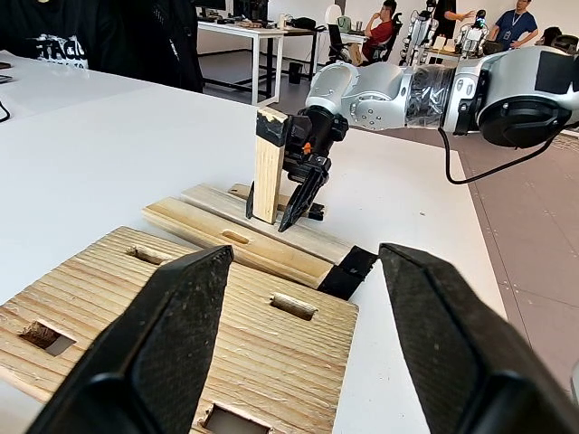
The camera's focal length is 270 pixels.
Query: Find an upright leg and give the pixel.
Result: x=269, y=172
